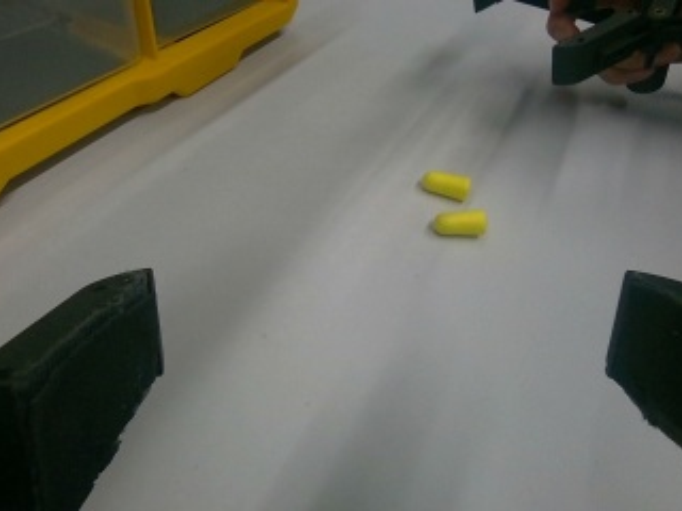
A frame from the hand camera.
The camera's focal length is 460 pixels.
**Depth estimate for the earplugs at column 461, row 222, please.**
about 22.0 cm

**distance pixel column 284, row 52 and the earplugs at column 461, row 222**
about 19.4 cm

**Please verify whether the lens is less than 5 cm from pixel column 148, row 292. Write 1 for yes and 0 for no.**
0

